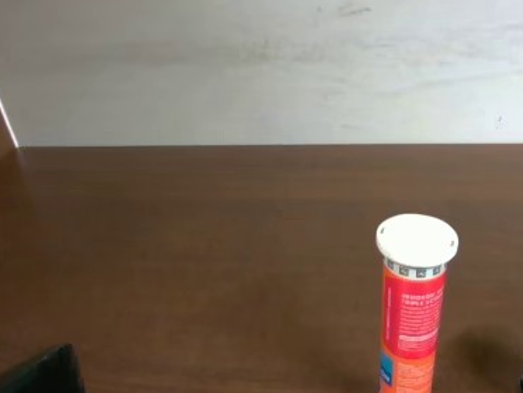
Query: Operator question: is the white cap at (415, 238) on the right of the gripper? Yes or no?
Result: Yes.
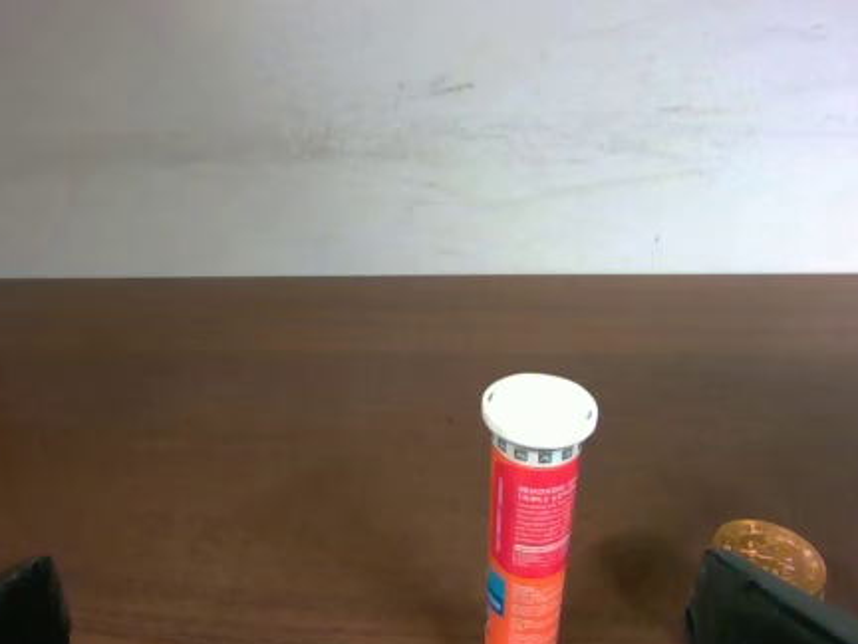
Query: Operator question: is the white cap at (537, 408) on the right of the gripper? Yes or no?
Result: Yes.
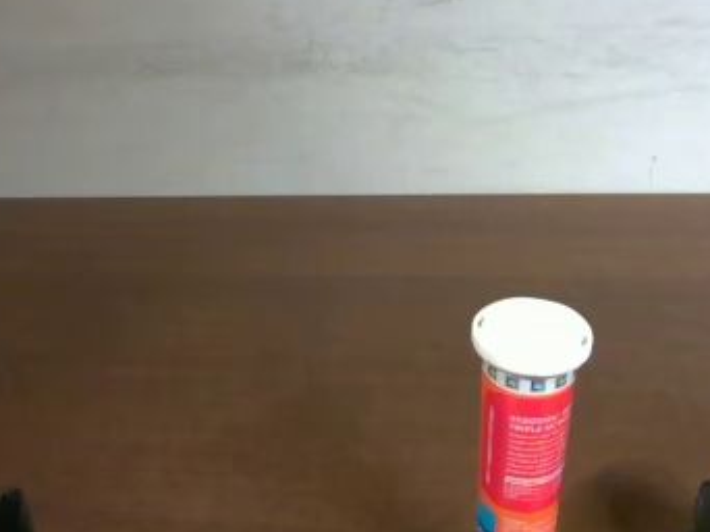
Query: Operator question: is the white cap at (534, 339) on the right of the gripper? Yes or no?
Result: Yes.
